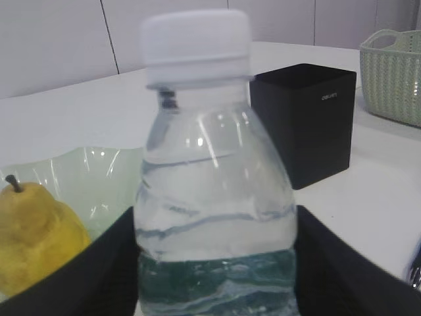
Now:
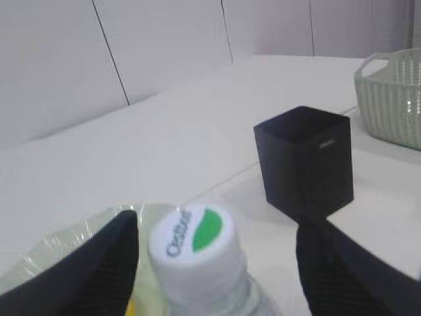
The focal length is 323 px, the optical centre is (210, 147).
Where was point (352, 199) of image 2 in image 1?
[348, 166]
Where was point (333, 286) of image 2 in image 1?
on the gripper
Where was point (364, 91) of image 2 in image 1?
[370, 62]
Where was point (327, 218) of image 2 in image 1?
[320, 182]
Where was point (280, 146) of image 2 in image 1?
[277, 95]
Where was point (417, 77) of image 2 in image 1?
out of view
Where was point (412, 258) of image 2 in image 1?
[412, 224]
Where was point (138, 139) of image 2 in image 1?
[124, 102]
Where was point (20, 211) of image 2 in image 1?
out of view
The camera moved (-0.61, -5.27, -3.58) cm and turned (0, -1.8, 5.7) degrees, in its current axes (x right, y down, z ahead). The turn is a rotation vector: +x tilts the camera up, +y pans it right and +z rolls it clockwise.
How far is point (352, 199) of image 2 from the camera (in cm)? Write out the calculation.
In image 1: (348, 166)
Lens distortion: small
Corrected for the turn = (348, 166) rotated by (0, 1.8, -5.7) degrees = (361, 152)
Parallax in y = 152 - 199 = -47 px
Pixels from centre = 152 - 147 = 5 px
Depth = (focal length * move down - pixels from centre * move ahead) / parallax = (323 * (-5.27) - 5 * (-3.58)) / (-47) = (-1702.21 - (-17.9)) / (-47) = -1684.31 / (-47) = 35.8 cm
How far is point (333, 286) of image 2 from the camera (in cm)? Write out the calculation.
In image 1: it moves with the camera, so can't triangulate
Estimated depth ~ 8.7 cm
